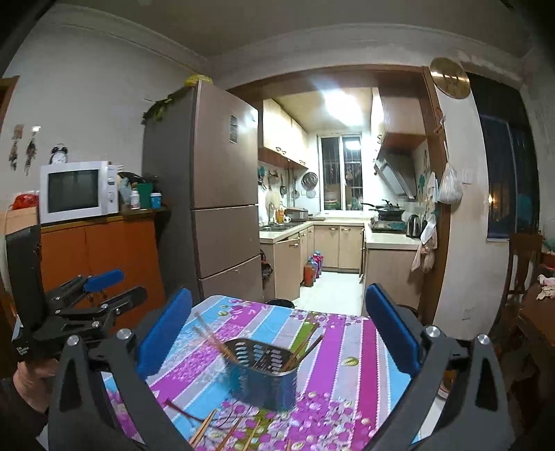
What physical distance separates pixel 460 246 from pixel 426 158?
0.82 meters

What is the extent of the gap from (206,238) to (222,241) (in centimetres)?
11.8

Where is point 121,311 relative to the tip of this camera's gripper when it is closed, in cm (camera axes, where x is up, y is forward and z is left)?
(-3.3, 0.6, 13.5)

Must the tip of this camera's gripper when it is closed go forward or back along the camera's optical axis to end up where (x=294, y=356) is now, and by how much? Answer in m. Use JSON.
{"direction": "forward", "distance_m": 0.197}

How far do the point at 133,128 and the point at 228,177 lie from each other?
0.82m

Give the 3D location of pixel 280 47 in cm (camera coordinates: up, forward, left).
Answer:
(149.2, 126.6, -1.6)

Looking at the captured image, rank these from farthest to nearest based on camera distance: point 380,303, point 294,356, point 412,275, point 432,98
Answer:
point 412,275, point 432,98, point 294,356, point 380,303

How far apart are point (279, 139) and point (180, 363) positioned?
2366 mm

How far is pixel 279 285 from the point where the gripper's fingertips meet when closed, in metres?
1.92

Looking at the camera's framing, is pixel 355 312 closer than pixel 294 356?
No

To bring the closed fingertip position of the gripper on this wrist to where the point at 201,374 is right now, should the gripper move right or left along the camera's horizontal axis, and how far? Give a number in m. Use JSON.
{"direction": "left", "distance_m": 0.193}

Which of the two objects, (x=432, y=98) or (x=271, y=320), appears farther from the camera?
(x=432, y=98)

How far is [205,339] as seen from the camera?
0.56 m

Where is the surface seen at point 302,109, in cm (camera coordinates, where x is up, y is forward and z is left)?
(158.0, 247.3, -32.1)

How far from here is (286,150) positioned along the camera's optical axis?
2.51 metres

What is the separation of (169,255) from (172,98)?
946 mm

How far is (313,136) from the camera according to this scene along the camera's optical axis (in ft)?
11.31

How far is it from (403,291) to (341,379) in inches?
55.66

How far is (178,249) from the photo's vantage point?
1.05m

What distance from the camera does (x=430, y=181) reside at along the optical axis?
1185 mm

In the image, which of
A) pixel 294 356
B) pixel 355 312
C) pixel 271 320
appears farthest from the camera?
pixel 355 312

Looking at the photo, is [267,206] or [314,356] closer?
[314,356]

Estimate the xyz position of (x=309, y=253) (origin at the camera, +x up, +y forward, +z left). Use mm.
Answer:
(-337, 2962, -441)

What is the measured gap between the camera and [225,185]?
1131mm

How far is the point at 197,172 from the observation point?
943 millimetres

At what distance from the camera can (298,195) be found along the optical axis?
364.7 cm

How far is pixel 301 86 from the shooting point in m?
1.44
